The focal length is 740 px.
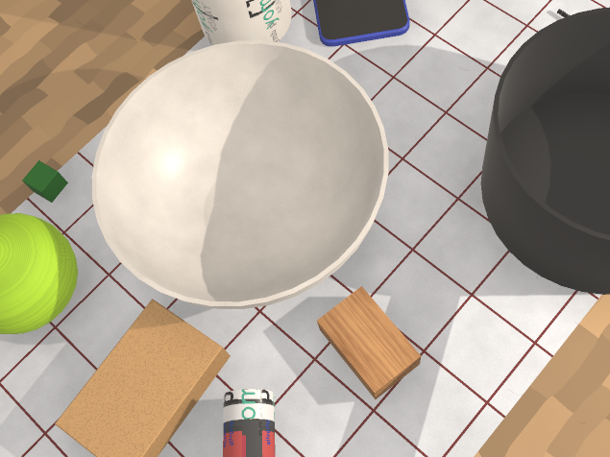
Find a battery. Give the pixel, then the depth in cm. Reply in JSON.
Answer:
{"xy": [249, 424], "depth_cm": 46.3}

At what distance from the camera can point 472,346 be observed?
1.638ft

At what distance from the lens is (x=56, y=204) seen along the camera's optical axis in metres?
0.579

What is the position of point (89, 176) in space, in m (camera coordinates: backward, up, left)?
(-0.585, 0.041, 0.169)

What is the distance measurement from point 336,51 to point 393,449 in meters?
0.318

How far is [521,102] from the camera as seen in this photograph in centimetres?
54.5

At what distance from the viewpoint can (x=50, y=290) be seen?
492 mm

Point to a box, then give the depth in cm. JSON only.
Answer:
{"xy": [143, 387], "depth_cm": 48.6}

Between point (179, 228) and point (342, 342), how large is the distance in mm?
151

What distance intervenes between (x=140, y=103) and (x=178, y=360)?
7.22 inches

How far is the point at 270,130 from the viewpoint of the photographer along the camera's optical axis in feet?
1.863

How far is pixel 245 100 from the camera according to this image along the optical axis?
1.841ft

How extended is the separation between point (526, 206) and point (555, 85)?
0.485 feet

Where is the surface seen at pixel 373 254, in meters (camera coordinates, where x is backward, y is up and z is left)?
(-0.533, -0.019, -0.049)

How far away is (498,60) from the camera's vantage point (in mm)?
587

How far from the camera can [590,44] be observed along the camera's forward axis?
1.679 ft

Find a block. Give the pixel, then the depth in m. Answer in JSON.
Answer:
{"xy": [369, 342], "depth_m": 0.484}
